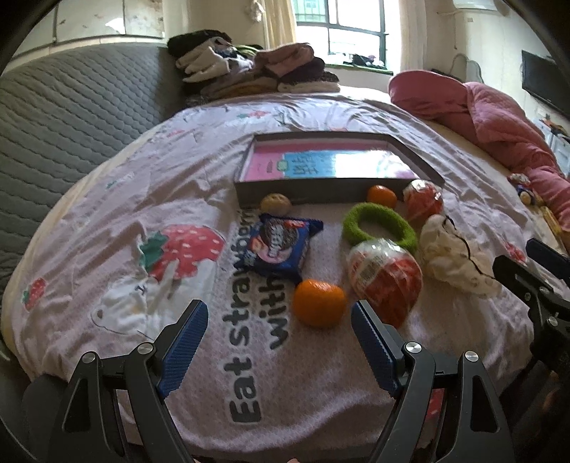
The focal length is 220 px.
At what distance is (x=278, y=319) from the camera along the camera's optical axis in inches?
6.74

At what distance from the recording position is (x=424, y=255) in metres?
0.17

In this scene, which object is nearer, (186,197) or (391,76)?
(186,197)

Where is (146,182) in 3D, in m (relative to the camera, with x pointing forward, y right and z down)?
(0.360, -0.263, -0.120)

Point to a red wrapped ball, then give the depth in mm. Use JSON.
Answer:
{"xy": [385, 276], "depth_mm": 143}

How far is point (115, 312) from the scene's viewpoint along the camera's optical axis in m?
0.17

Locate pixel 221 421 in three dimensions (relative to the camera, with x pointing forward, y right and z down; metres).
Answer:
(0.117, -0.044, 0.128)

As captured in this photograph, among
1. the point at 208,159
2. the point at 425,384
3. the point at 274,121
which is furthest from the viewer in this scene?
the point at 274,121

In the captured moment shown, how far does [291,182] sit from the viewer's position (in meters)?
0.26

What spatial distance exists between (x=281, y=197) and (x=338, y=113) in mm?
571

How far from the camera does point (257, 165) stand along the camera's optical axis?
0.37 metres

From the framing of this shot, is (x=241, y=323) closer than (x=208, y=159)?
Yes

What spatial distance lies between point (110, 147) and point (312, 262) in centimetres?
86.3

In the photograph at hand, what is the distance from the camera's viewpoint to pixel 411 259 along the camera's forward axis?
0.15 m

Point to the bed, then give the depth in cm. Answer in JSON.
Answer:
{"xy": [106, 199], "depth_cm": 32.1}

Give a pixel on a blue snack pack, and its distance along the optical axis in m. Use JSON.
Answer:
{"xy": [281, 245], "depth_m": 0.196}

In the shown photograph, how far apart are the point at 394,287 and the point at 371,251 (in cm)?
3.4

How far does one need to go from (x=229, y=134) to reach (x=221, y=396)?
0.56 m

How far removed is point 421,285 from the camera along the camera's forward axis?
13.8 cm

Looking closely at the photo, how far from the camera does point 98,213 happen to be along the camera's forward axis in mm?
289

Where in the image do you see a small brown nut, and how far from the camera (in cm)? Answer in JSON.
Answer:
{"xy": [275, 203], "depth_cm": 24.4}
